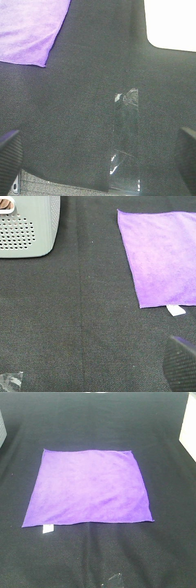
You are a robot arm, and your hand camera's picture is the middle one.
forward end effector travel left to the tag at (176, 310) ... 263 mm
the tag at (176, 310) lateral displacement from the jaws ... right: 183 mm
